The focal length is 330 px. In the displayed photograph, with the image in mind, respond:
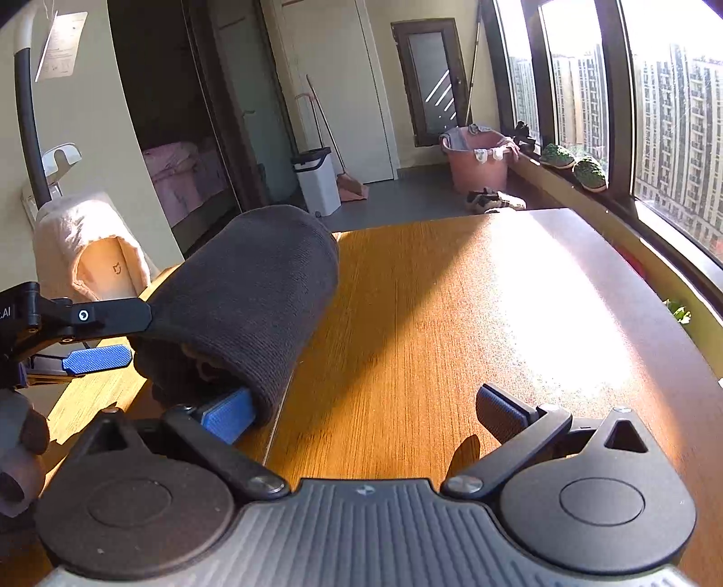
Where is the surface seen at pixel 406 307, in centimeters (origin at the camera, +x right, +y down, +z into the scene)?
(3.0, 0.1, 24.4)

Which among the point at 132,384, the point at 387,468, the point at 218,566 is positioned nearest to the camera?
the point at 218,566

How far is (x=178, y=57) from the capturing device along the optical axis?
1204mm

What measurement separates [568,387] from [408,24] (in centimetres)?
261.9

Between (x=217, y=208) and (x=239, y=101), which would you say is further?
(x=217, y=208)

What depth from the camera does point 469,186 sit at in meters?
1.84

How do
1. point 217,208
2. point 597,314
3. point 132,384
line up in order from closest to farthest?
point 597,314 < point 132,384 < point 217,208

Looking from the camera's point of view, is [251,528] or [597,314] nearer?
[251,528]

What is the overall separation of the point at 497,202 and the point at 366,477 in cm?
164.7

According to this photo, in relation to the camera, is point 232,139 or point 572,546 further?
point 232,139

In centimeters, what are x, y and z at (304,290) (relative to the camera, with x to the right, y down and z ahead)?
(-3.1, -0.8, 17.5)

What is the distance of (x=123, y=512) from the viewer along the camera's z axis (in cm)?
3.9

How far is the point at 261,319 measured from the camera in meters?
0.14

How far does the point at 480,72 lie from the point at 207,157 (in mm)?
2040

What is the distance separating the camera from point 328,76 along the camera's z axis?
1996 millimetres

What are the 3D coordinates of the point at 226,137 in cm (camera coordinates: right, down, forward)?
(-67.8, -82.4, 141.4)

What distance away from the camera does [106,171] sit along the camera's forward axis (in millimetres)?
598

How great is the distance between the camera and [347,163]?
2.35 metres

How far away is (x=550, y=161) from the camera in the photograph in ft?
4.77

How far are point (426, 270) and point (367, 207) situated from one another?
1.89 m

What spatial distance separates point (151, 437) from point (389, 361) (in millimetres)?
149

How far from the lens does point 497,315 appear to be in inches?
8.45

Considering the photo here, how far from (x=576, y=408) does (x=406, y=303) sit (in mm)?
140
